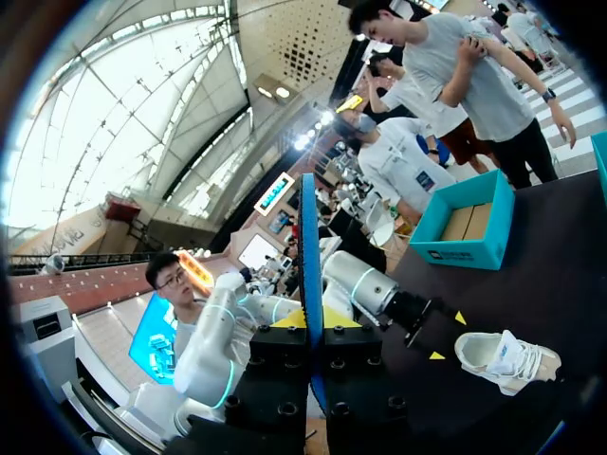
depth to the point at [416, 332] (m):
0.36
the point at [217, 151] depth (m):
5.72
depth of the point at [365, 183] (m):
4.99
less depth (the point at [308, 81] vs the point at [482, 215]):
point at [482, 215]
distance the point at [482, 215] to the point at [217, 151] (m):
7.04
the point at [389, 318] distance from lens (m):
0.41
camera-to-point at [161, 179] distance (m):
4.36
